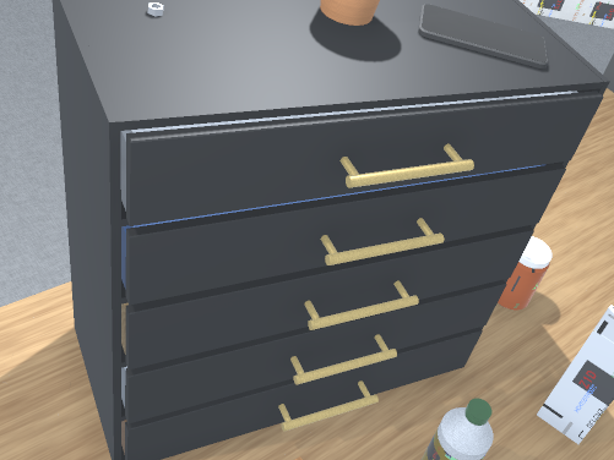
1. What is the distance between the camera and the box located at (597, 373)?
1) 95.8 centimeters
2) 365.0 centimeters
3) 186.9 centimeters
1)
2. Estimate the depth separation of the jar located at (526, 275) relative to the surface at (292, 390).
1) 15.9 centimeters
2) 22.3 centimeters
2)
3. how about the bottle located at (456, 449), is it farther than 40 centimeters from the camera
1) Yes
2) No
1)
4. Find the distance between the jar located at (526, 275) and the box located at (597, 373).
1) 33.5 centimeters
2) 47.6 centimeters
3) 23.6 centimeters
4) 16.6 centimeters
3)
5. The surface at (137, 450) — depth?
1) 88.2 centimeters
2) 56.2 centimeters
1)
6. Compared with the surface at (347, 120), is the surface at (555, 412) closer to the camera?
1) No
2) Yes
1)
7. depth from camera for the surface at (439, 32)
1) 40.2 centimeters
2) 144.5 centimeters
3) 76.2 centimeters
3)
